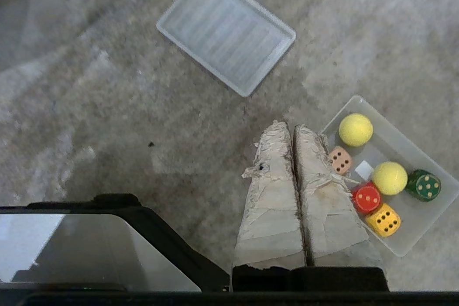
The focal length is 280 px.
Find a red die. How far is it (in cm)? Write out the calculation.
Location: (367, 200)
Edge pixels: (360, 186), (372, 211)
Size in pixels = sqrt((372 - 360)**2 + (211 - 186)**2) = 28 px
Real size ~ 5.3 cm
Distance = focal length * real size / size in pixels = 280 * 5.3 / 28 = 53.0 cm
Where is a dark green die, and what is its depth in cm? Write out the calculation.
Location: (423, 187)
Edge pixels: (416, 198), (429, 172)
Size in pixels = sqrt((429 - 416)**2 + (198 - 172)**2) = 29 px
Real size ~ 5.4 cm
Distance = focal length * real size / size in pixels = 280 * 5.4 / 29 = 52.1 cm
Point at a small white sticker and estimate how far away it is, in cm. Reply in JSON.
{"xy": [363, 170], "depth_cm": 57.8}
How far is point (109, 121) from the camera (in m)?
0.618
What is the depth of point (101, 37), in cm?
63.2
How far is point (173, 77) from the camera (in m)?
0.616
